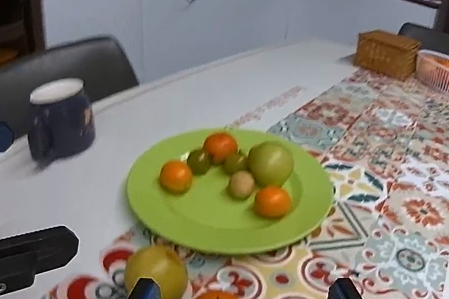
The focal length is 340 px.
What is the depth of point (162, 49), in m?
1.248
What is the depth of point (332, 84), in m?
0.722
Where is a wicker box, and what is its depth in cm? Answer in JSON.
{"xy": [387, 53], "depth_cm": 80.7}
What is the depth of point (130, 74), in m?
0.654
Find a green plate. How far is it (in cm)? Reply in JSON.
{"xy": [184, 218], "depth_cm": 32.2}
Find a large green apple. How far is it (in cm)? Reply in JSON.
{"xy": [270, 162], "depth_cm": 35.5}
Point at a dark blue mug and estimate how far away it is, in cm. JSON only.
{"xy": [61, 122], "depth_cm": 37.8}
